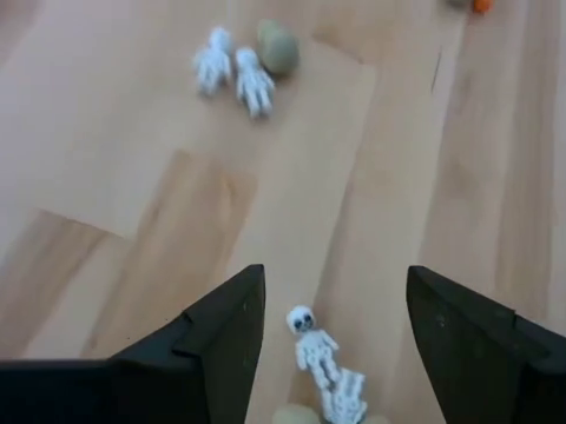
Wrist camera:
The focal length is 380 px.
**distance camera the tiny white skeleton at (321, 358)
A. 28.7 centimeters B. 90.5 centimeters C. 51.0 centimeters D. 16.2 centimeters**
D.

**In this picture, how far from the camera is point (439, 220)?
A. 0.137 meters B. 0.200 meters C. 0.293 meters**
B.

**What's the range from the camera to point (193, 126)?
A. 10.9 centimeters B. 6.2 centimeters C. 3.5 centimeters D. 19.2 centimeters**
D.

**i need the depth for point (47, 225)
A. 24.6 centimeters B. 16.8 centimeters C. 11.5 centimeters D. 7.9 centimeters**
B.

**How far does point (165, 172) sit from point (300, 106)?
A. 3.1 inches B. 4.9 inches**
A.

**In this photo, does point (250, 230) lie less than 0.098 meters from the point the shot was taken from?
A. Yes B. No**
B.

